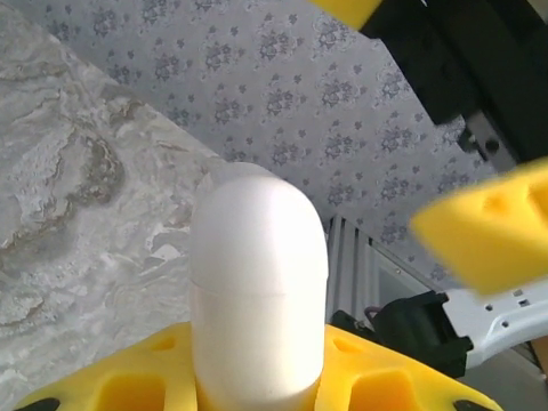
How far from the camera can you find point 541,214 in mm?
119

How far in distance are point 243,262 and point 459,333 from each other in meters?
0.408

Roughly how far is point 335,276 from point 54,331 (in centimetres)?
39.5

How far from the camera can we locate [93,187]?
1.571 ft

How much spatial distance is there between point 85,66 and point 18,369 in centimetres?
43.8

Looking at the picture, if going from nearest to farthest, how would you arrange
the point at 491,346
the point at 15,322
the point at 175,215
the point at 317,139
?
the point at 15,322, the point at 491,346, the point at 175,215, the point at 317,139

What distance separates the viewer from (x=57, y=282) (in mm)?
385

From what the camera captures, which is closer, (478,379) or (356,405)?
(356,405)

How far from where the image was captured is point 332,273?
0.652 m

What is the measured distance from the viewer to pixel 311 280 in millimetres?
64

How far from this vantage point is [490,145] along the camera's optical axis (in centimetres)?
18.5

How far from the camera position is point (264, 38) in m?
0.638

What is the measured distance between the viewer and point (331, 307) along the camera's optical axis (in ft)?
1.963

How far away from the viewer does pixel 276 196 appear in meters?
0.066

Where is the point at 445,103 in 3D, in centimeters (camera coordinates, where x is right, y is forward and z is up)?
(7.2, 19.0, 4.3)

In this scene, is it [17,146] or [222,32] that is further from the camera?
[222,32]

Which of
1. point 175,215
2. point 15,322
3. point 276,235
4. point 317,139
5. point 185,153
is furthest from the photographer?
point 317,139

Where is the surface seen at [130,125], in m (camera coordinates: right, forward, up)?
(-0.193, 0.589, 0.109)

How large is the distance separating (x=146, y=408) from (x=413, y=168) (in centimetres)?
68.7

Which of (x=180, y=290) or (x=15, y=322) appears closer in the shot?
(x=15, y=322)

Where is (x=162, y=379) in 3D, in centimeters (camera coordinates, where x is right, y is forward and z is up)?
(-1.7, 6.8, -2.6)

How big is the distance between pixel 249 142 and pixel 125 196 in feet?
0.920

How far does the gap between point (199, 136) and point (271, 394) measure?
70.3 centimetres
